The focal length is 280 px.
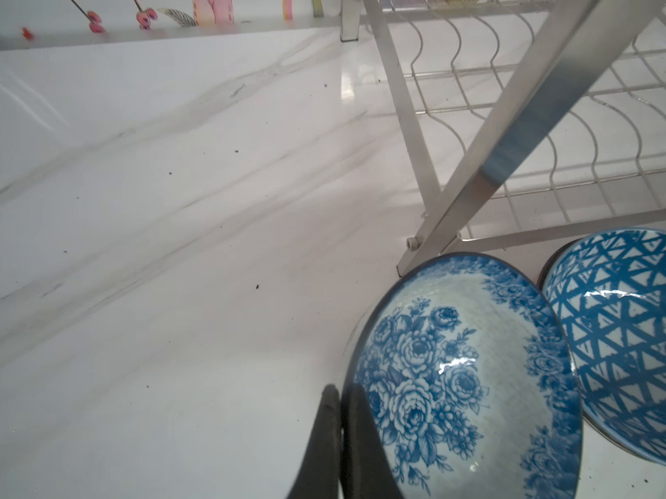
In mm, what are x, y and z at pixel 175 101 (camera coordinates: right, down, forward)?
(-159, -141, 289)

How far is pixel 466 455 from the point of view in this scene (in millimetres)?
141

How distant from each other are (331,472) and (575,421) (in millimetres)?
128

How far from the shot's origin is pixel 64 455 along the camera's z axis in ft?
0.64

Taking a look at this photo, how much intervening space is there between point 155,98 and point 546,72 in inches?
13.32

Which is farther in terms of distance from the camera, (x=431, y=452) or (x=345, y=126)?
(x=345, y=126)

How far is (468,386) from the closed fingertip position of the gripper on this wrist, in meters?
0.09

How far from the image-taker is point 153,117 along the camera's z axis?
11.10 inches

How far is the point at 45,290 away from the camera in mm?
228

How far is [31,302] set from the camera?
0.23 m

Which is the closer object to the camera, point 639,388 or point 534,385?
point 534,385

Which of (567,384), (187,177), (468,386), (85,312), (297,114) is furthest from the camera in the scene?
(297,114)

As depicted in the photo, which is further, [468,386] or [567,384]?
[468,386]

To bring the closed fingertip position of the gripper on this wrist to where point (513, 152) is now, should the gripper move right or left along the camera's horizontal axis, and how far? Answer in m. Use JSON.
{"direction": "right", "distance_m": 0.060}

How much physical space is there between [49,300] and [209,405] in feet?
0.49

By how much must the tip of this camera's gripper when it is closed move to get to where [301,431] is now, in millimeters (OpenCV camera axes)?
(-24, 68, 100)

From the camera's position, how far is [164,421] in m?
0.20

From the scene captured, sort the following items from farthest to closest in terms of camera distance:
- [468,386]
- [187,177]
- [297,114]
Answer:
[297,114] > [187,177] > [468,386]

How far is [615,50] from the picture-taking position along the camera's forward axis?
0.06m

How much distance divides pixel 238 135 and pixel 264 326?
0.17 meters

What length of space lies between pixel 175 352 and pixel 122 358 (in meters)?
0.04

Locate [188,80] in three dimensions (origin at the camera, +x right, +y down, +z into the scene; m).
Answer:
(-0.151, -0.166, 0.298)

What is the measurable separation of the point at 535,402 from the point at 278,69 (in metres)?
0.34

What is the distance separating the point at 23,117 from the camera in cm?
28.3

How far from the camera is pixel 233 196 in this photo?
9.94 inches

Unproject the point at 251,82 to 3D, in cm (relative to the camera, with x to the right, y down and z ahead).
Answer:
(-8.5, -16.6, 29.7)

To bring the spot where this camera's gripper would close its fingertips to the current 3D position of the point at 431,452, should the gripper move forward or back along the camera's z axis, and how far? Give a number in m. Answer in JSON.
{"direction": "forward", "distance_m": 0.046}
